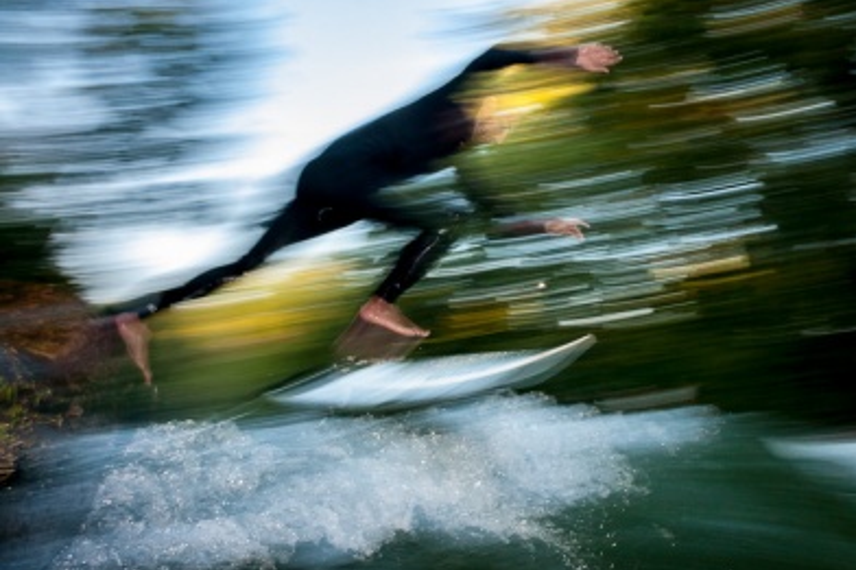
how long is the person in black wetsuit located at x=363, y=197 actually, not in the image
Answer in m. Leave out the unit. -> 1.94
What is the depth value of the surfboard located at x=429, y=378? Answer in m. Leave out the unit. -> 4.57
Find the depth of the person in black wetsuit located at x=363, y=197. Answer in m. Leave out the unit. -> 4.85
